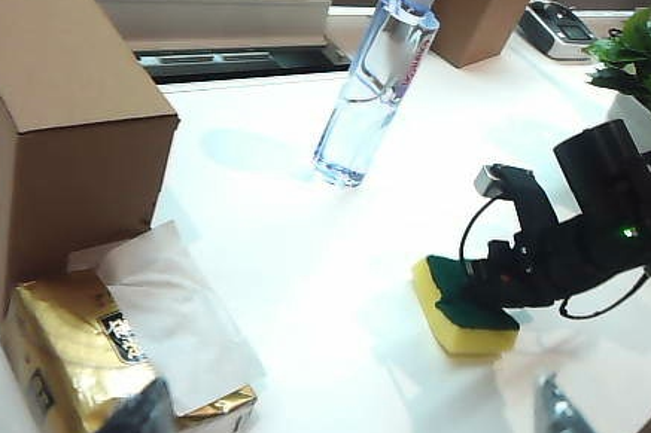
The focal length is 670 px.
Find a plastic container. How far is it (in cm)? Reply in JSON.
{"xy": [402, 27], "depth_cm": 62.2}
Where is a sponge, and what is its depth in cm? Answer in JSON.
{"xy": [470, 329], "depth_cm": 57.3}
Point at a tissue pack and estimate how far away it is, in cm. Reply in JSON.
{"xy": [79, 362], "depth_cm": 39.1}
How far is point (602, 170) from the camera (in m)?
0.520
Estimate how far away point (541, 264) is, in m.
0.567
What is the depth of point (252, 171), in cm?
68.3
